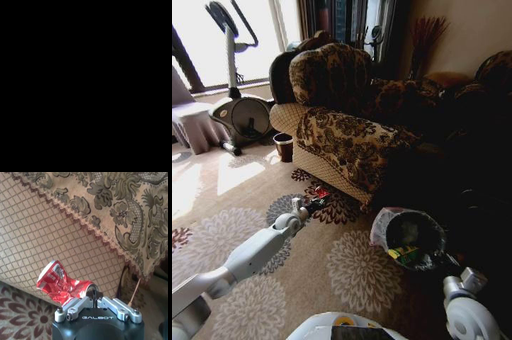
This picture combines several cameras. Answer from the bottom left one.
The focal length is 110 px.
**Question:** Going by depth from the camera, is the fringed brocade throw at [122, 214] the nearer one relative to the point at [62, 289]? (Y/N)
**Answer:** N

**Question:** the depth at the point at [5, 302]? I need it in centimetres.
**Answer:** 56.9 cm

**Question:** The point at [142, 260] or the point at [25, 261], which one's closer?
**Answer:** The point at [142, 260]

